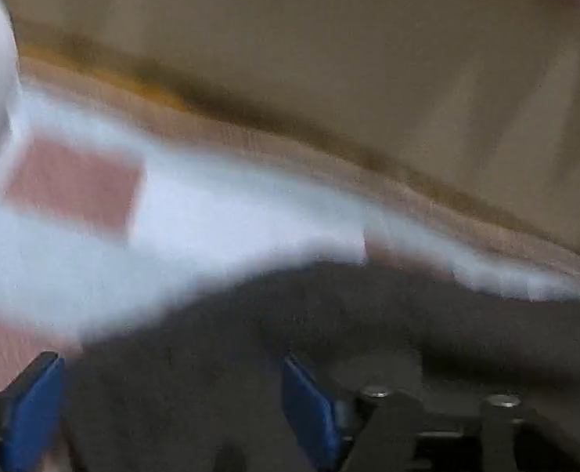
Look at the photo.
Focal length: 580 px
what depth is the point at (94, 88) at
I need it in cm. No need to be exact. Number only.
36
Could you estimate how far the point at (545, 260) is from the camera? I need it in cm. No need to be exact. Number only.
45
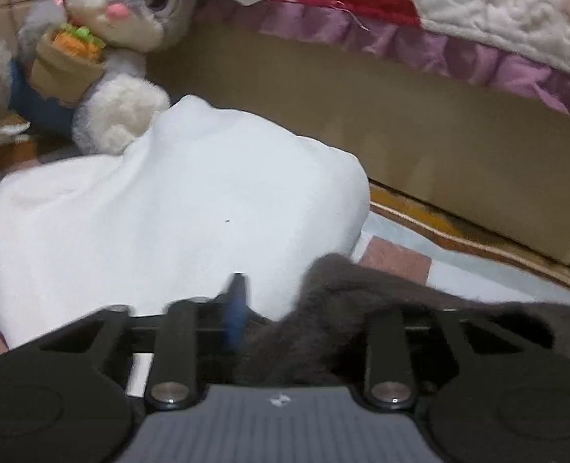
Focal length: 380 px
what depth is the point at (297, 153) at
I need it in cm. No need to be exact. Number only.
34
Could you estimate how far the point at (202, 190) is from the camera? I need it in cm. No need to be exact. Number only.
29
